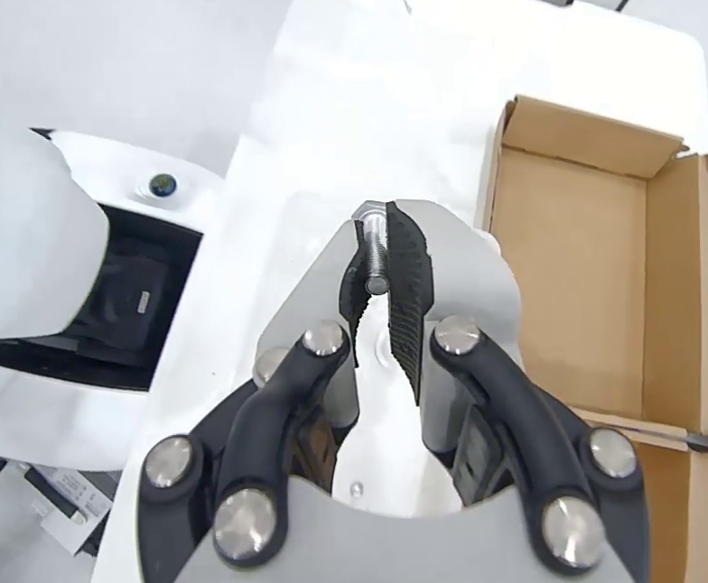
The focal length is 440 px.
Query: So how far away from us is the spot at (218, 30) in this picture?
Result: Approx. 1.29 m.
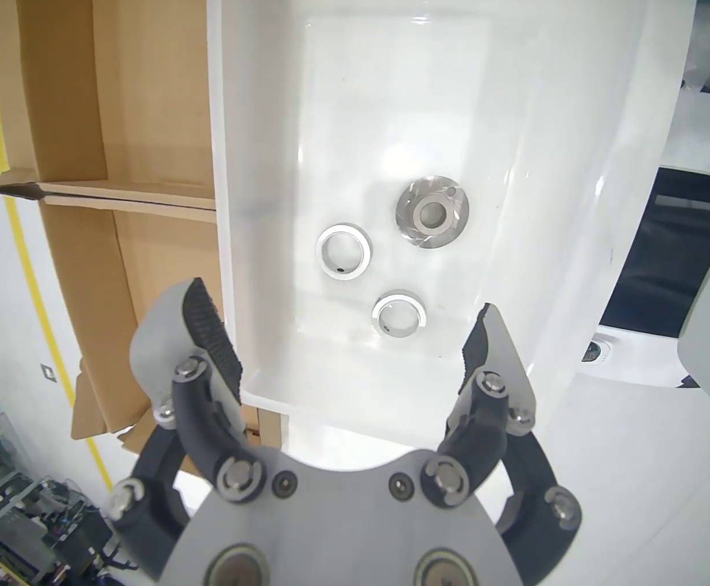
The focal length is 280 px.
Query: So how far away from us is the flanged hub at (432, 212) in this picture?
Result: Approx. 0.21 m.
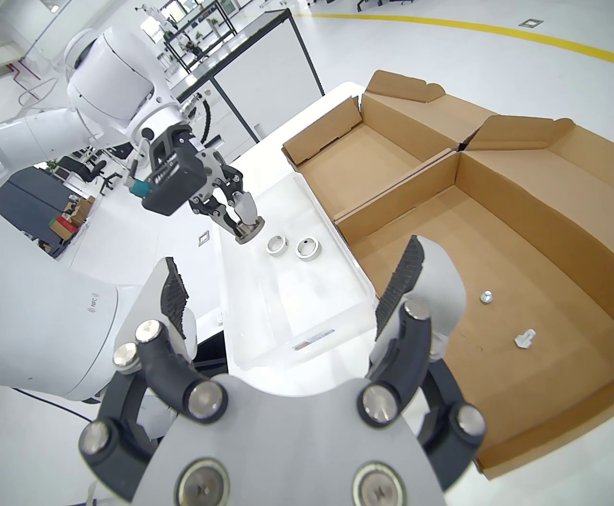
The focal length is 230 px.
Query: So how far away from us is the brown cardboard box at (480, 231) in this picture?
Result: Approx. 0.32 m.
